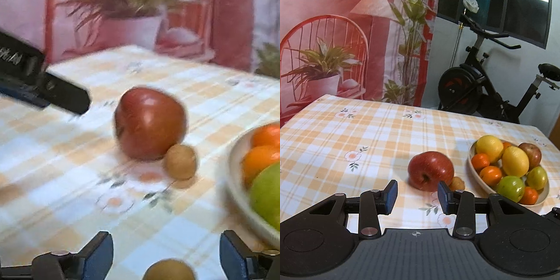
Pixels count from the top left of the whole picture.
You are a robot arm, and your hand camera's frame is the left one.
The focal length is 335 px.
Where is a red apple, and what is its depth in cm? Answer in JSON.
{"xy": [150, 123], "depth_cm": 24.8}
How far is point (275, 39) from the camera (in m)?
0.85
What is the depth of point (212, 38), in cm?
80.5
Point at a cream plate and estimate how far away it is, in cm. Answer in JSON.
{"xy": [236, 169], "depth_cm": 23.3}
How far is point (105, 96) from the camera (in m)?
0.43
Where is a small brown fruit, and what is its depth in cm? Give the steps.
Pixel: (180, 162)
Endpoints: (179, 144), (182, 181)
Apparent size = sqrt((182 - 179)^2 + (181 - 144)^2) = 37 px
True size: about 2.8 cm
Depth = focal length * true size / apparent size = 335 * 2.8 / 37 = 25.4 cm
